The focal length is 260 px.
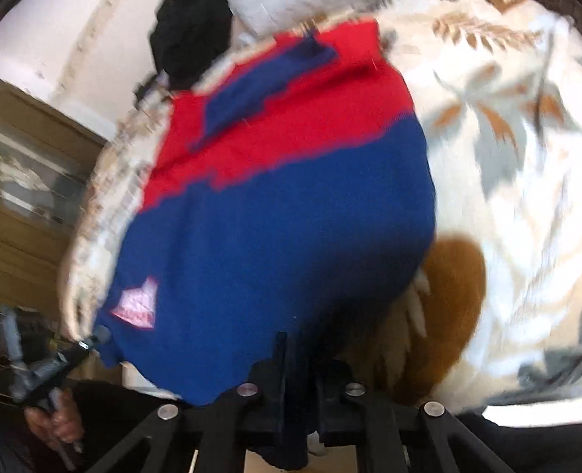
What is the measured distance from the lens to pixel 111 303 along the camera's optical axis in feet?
0.98

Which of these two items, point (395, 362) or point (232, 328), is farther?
point (232, 328)

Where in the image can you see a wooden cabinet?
(11, 176)

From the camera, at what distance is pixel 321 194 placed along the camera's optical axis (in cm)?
17.6

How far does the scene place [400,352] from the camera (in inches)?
4.65

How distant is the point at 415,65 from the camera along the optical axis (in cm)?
20.0

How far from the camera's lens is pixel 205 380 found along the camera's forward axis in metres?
0.17

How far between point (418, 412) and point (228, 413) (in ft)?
0.19

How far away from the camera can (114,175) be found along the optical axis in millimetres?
653

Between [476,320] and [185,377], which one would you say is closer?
[476,320]

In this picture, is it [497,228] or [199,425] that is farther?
[497,228]

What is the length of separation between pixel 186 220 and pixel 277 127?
0.14m

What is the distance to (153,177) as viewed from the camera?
38.3cm

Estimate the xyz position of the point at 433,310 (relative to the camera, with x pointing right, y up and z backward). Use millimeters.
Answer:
(74, -36, -115)

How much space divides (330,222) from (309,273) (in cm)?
3.5

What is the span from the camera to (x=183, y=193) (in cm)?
29.5

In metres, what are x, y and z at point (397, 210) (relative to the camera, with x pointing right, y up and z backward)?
(0.062, 0.017, -0.142)

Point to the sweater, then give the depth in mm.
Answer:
(284, 209), 189 mm

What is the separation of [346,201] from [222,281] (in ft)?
0.36
